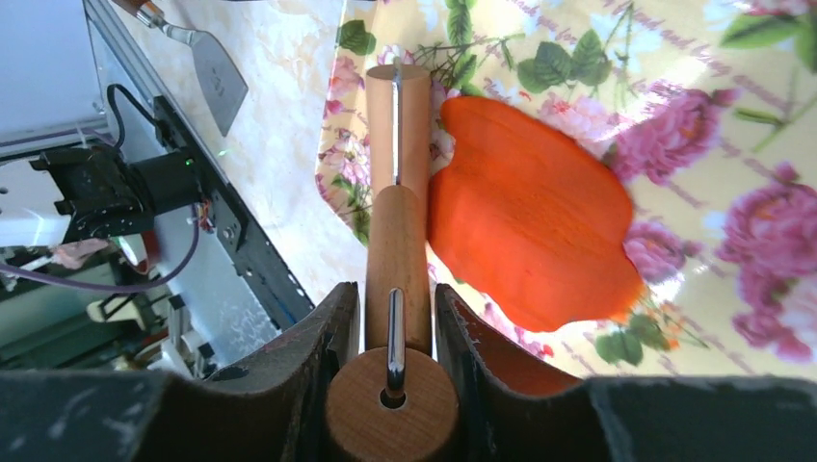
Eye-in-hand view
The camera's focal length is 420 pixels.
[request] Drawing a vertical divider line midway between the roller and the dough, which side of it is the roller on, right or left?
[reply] left
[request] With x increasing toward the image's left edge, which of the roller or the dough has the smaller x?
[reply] the dough
